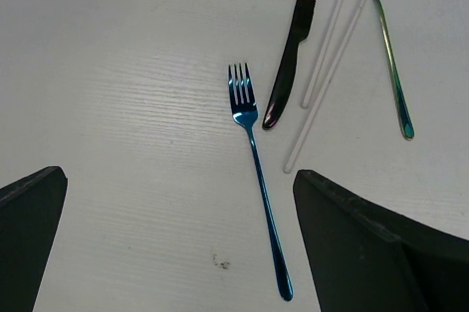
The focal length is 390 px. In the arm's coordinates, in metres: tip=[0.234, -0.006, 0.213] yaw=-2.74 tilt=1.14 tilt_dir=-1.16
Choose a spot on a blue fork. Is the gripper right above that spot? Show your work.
Blue fork: at (257, 176)
Spot straight below the gripper: (188, 209)
Gap right in the picture ≈ 0.062 m
Gap up in the picture ≈ 0.030 m
Picture right, in the arm's axes = (cos(yaw), sin(yaw)) = (cos(-2.74), sin(-2.74)) = (-0.920, -0.391)
Picture up, in the arm's axes = (-sin(yaw), cos(yaw)) = (0.391, -0.920)
Move = gap right × picture right + gap up × picture up = 0.062 × (-0.920, -0.391) + 0.030 × (0.391, -0.920) = (-0.045, -0.052) m
Target = tip + move = (0.234, -0.006) + (-0.045, -0.052) = (0.189, -0.058) m
Distance to move = √((-0.045)² + (-0.052)²) = 0.069 m
Lined up (within 0.02 m)? 0.069 ≥ 0.02, so no
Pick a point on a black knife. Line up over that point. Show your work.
Black knife: at (292, 37)
Spot straight below the gripper: (188, 209)
Gap right in the picture ≈ 0.100 m
Gap up in the picture ≈ 0.166 m
Picture right, in the arm's axes = (cos(yaw), sin(yaw)) = (cos(-2.74), sin(-2.74)) = (-0.920, -0.391)
Picture up, in the arm's axes = (-sin(yaw), cos(yaw)) = (0.391, -0.920)
Move = gap right × picture right + gap up × picture up = 0.100 × (-0.920, -0.391) + 0.166 × (0.391, -0.920) = (-0.027, -0.192) m
Target = tip + move = (0.234, -0.006) + (-0.027, -0.192) = (0.207, -0.198) m
Distance to move = √((-0.027)² + (-0.192)²) = 0.194 m
Lined up to begin with (within 0.02 m)? 0.194 ≥ 0.02, so no
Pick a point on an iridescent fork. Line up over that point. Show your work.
Iridescent fork: at (386, 37)
Spot straight below the gripper: (188, 209)
Gap right in the picture ≈ 0.194 m
Gap up in the picture ≈ 0.168 m
Picture right, in the arm's axes = (cos(yaw), sin(yaw)) = (cos(-2.74), sin(-2.74)) = (-0.920, -0.391)
Picture up, in the arm's axes = (-sin(yaw), cos(yaw)) = (0.391, -0.920)
Move = gap right × picture right + gap up × picture up = 0.194 × (-0.920, -0.391) + 0.168 × (0.391, -0.920) = (-0.113, -0.230) m
Target = tip + move = (0.234, -0.006) + (-0.113, -0.230) = (0.121, -0.236) m
Distance to move = √((-0.113)² + (-0.230)²) = 0.256 m
Lined up to begin with (within 0.02 m)? 0.256 ≥ 0.02, so no
